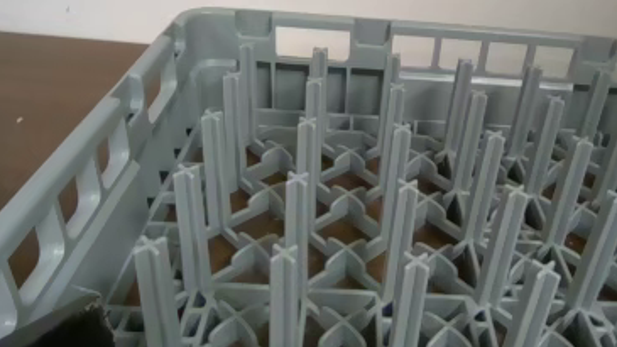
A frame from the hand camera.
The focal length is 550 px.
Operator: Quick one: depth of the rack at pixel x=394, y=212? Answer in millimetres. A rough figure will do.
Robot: roughly 271 mm
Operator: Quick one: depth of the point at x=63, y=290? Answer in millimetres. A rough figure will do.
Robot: roughly 259 mm
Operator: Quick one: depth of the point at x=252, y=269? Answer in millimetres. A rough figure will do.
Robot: roughly 332 mm
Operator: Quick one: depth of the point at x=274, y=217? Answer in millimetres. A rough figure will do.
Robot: roughly 378 mm
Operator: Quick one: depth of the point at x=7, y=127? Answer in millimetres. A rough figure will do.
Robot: roughly 481 mm
